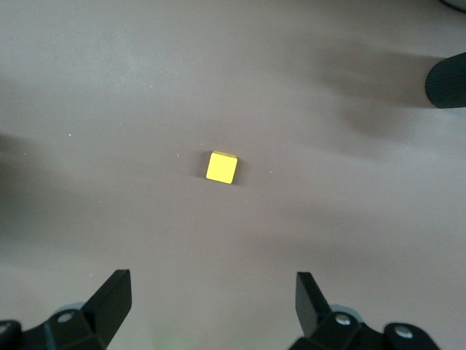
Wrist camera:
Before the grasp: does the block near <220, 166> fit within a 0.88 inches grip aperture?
no
